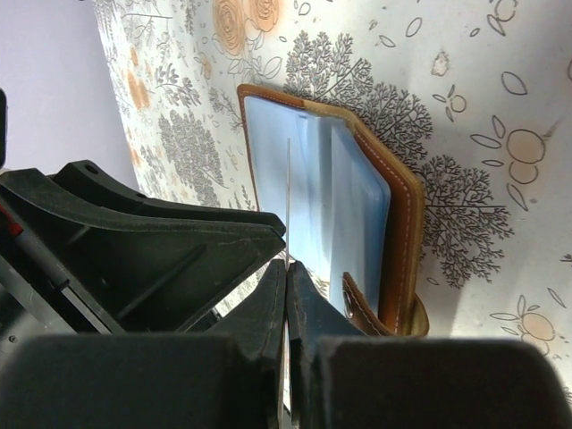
> Please give distance of the surface at (x=364, y=96) from the surface at (x=399, y=291).
About 7.9 centimetres
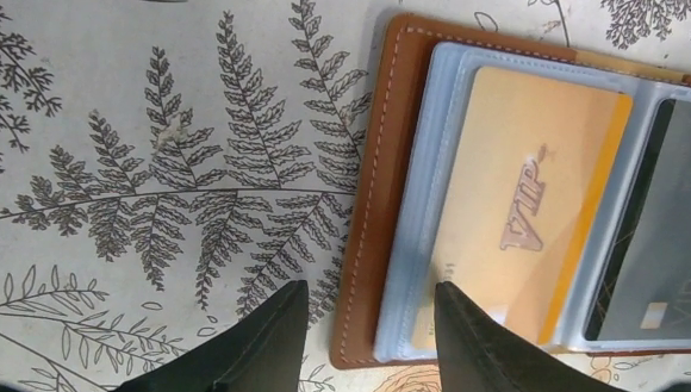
> Please give distance of the surface at (x=330, y=234) from the surface at (x=537, y=187).
About 6.2 centimetres
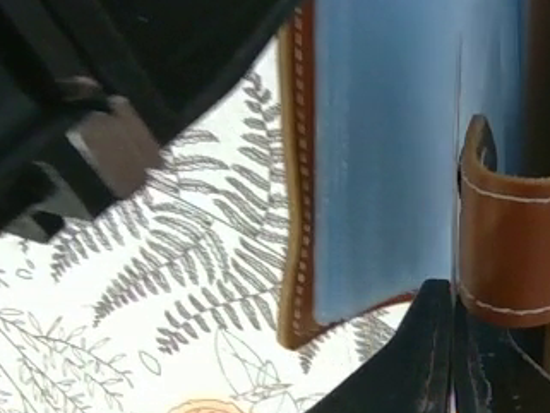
> Please give distance of the surface at (x=319, y=180) from the surface at (x=125, y=91).
About 9.5 centimetres
